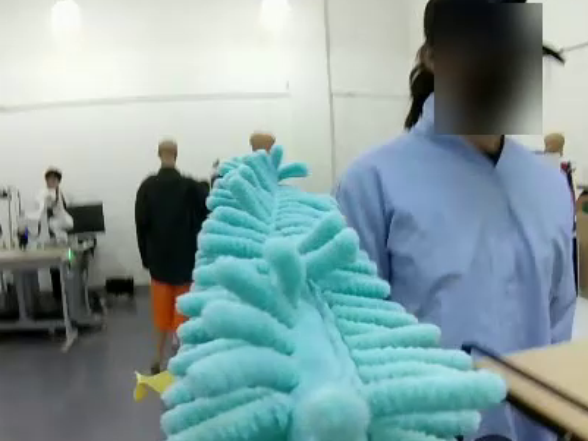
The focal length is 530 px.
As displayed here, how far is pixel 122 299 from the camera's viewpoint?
5.42 meters

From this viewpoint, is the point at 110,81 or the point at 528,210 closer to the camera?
the point at 528,210

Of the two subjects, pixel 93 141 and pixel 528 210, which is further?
pixel 93 141

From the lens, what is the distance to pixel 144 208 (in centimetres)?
318.2

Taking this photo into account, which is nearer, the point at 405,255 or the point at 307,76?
the point at 405,255

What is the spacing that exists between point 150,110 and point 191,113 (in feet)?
1.48

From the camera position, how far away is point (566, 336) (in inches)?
36.13

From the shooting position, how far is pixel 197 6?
5.55 m

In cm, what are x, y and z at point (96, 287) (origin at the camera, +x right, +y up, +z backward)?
(-209.5, -70.7, -533.1)

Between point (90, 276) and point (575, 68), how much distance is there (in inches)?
202.26

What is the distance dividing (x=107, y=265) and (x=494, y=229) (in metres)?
5.29

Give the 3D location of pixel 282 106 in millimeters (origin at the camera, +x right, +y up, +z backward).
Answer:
(-120, 1269, -5802)

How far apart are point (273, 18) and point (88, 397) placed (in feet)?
14.76

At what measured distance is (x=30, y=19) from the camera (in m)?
5.16

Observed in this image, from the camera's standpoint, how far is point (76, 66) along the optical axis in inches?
210.32

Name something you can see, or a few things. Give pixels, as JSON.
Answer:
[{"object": "teal fluffy duster", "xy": [298, 387]}]

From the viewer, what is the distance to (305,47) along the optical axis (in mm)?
5833

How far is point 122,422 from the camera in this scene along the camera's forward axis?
8.840 feet
